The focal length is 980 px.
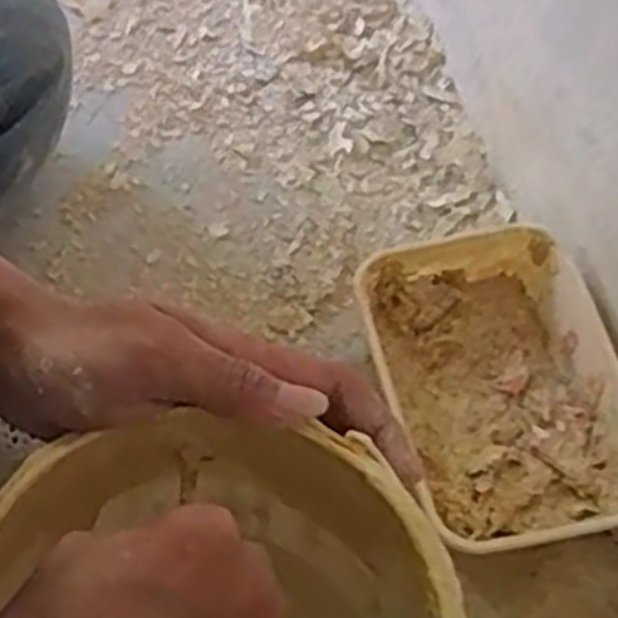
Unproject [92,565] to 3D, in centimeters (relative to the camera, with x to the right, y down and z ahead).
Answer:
(-6.5, 7.7, 28.2)

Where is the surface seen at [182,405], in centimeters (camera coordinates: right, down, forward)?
(-4.7, 3.5, 35.6)

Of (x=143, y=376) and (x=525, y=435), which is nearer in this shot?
(x=143, y=376)

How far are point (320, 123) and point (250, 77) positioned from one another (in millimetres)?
63

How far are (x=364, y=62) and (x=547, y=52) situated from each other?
0.545 feet

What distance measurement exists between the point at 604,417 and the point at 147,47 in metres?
0.391

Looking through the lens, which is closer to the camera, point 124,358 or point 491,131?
point 124,358

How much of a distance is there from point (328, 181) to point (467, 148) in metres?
0.090

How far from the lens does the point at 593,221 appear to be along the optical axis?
0.540 meters

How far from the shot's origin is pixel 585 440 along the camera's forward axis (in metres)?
0.540

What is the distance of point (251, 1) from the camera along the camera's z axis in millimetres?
717

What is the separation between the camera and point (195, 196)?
24.91 inches

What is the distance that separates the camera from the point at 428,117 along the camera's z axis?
66.2 cm

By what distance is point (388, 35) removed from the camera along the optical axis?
2.270ft

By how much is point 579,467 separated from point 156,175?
314 mm

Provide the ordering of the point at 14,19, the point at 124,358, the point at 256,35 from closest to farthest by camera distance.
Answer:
the point at 124,358
the point at 14,19
the point at 256,35

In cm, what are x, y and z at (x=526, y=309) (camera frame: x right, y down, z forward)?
(12.3, 0.2, 58.1)

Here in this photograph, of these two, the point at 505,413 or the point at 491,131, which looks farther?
the point at 491,131

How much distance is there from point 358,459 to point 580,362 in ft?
0.754

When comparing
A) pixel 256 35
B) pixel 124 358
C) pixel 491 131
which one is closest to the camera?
pixel 124 358

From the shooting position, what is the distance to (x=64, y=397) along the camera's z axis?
1.137ft

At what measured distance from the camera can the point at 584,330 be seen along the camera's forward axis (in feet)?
1.786

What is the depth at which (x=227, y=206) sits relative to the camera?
63.0 cm
